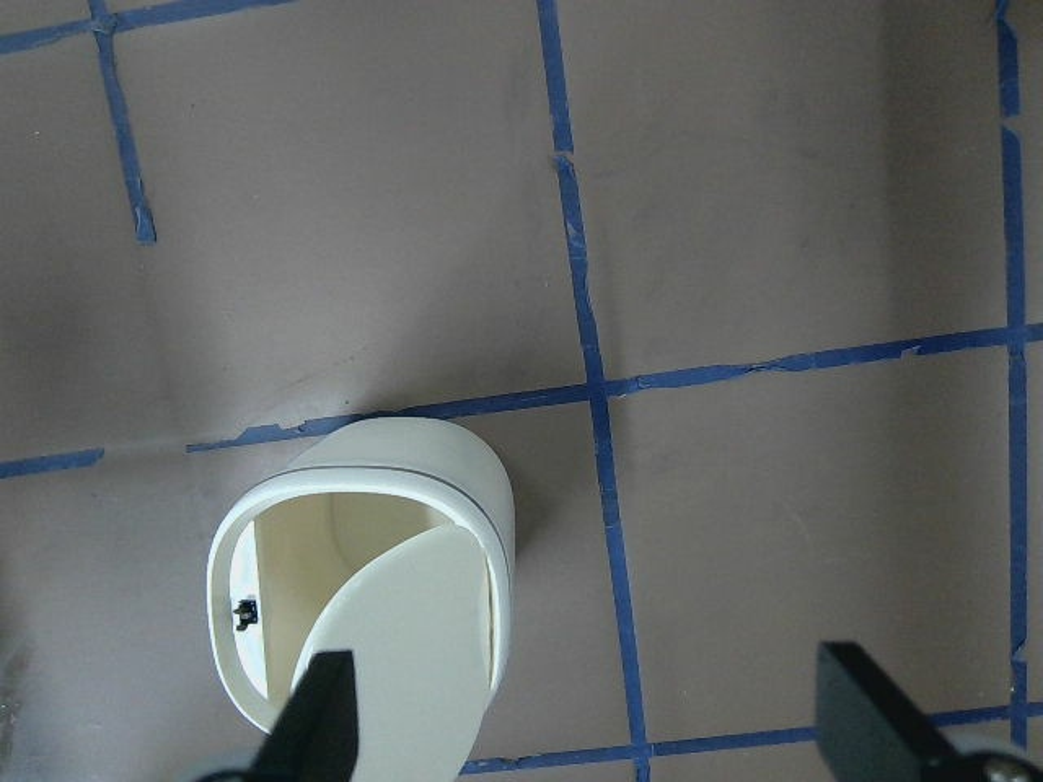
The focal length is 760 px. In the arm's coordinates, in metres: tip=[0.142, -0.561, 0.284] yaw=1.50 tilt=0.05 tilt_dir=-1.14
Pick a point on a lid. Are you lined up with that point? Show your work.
Lid: pixel (411, 615)
Spot straight below the gripper: (568, 423)
Offset right in the image ~ -0.060 m
Offset up in the image ~ -0.040 m
Image right, in the arm's axes = (cos(yaw), sin(yaw)) = (cos(1.50), sin(1.50)) = (0.071, 0.997)
Image up, in the arm's axes = (-sin(yaw), cos(yaw)) = (-0.997, 0.071)
Move = offset right * image right + offset up * image up = -0.060 * (0.071, 0.997) + (-0.040) * (-0.997, 0.071) = (0.036, -0.063) m
Goal = tip + move = (0.142, -0.561) + (0.036, -0.063) = (0.178, -0.624) m
Length of the move = sqrt(0.036**2 + (-0.063)**2) = 0.073 m
Lined up (within 0.02 m)? 0.073 >= 0.02, so no
